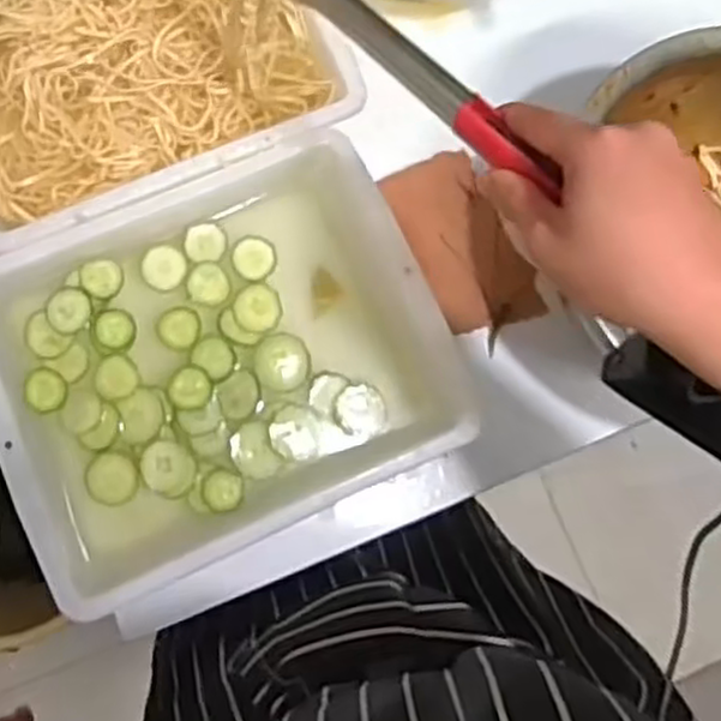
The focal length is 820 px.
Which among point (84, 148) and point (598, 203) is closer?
point (598, 203)

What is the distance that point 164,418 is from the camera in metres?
0.62

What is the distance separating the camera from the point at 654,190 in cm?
36.3

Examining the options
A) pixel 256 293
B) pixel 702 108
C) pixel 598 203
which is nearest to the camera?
pixel 598 203

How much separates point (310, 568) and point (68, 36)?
1.505 ft

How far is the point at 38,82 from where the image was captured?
57.7 cm

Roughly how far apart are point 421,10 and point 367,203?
0.23 meters

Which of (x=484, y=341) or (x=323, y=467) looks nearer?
(x=323, y=467)

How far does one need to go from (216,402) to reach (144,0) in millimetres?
325

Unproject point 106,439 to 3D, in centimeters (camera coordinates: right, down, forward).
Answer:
(-18.8, 5.6, 60.3)

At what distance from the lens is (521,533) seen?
5.039 feet

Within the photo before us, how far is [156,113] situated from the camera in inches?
23.72

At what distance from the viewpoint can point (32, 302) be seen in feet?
1.97

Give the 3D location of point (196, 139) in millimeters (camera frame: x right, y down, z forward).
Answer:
(-127, -172, 610)

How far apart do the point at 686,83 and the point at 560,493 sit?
3.008 feet

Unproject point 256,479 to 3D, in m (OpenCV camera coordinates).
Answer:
(-0.080, 0.083, 0.629)

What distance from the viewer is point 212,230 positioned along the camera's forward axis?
631 millimetres

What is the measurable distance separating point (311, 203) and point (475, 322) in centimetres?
16.9

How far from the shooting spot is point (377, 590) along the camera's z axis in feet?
2.06

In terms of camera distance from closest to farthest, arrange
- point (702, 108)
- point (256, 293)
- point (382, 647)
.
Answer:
point (382, 647) → point (256, 293) → point (702, 108)

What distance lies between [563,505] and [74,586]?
3.505 ft

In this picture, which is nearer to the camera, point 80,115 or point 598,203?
point 598,203

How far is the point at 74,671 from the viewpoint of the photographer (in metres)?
1.35
